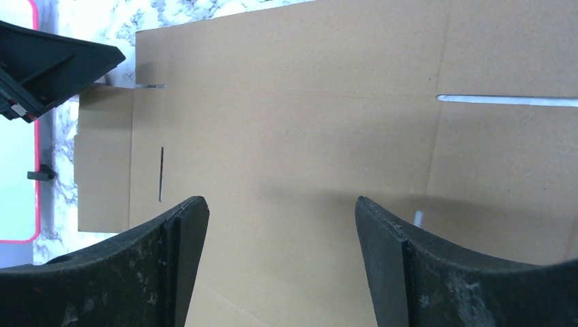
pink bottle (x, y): No pink bottle visible.
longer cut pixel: (508, 100)
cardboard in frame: Yes.
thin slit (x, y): (161, 174)
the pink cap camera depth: No pink cap in this image.
